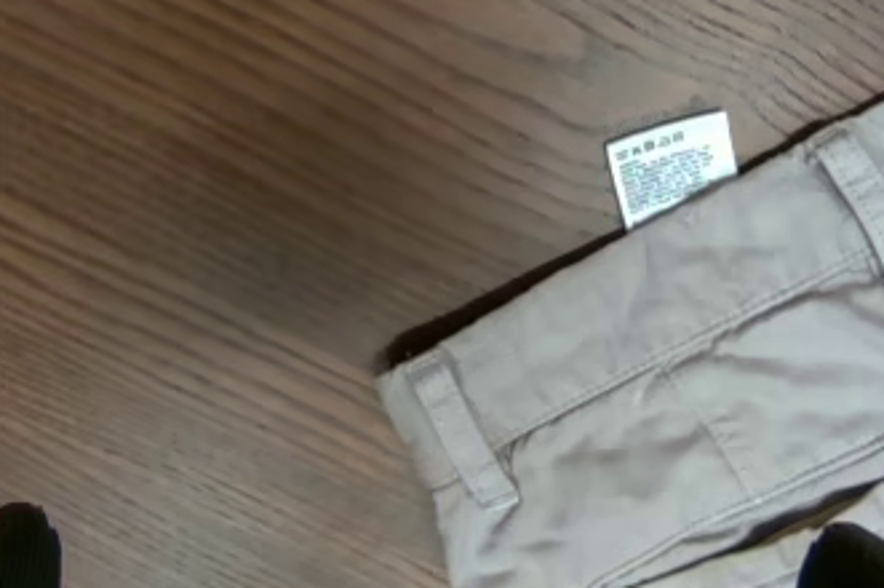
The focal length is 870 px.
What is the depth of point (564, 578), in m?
0.292
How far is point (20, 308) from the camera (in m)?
0.274
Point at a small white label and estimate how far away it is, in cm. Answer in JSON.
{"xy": [674, 156], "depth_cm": 25.9}
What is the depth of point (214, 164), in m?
0.262
